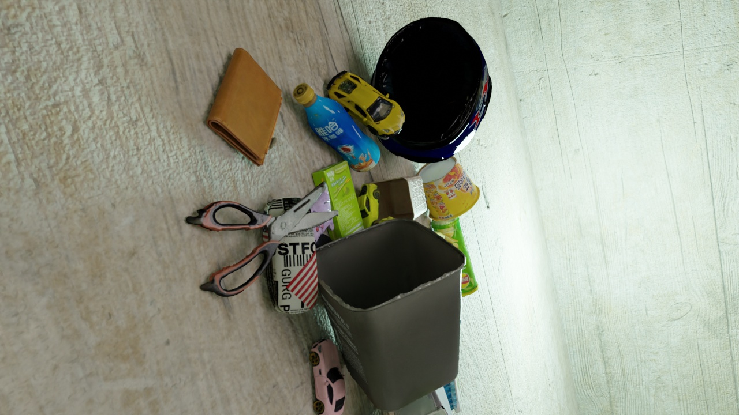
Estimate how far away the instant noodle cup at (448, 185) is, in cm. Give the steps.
Opposite edges: (440, 161), (457, 217)
Real size across the line of sight ≈ 14.2 cm
Apparent size = √((457 − 440)² + (217 − 161)²) = 59 px
Focal length ≈ 530 px
Depth = focal length × real size ÷ apparent size = 530 × 14.2 ÷ 59 = 127.6 cm
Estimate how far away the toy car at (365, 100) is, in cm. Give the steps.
Opposite edges: (334, 76), (400, 131)
Real size across the line of sight ≈ 15.2 cm
Apparent size = √((400 − 334)² + (131 − 76)²) = 86 px
Depth = focal length × real size ÷ apparent size = 530 × 15.2 ÷ 86 = 93.7 cm
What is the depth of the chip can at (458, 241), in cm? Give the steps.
Opposite edges: (444, 220), (466, 295)
Real size across the line of sight ≈ 20.0 cm
Apparent size = √((466 − 444)² + (295 − 220)²) = 78 px
Depth = focal length × real size ÷ apparent size = 530 × 20.0 ÷ 78 = 135.9 cm
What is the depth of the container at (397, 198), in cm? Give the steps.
Opposite edges: (378, 198), (425, 198)
Real size across the line of sight ≈ 9.5 cm
Apparent size = 425 − 378 = 47 px
Depth = focal length × real size ÷ apparent size = 530 × 9.5 ÷ 47 = 107.1 cm
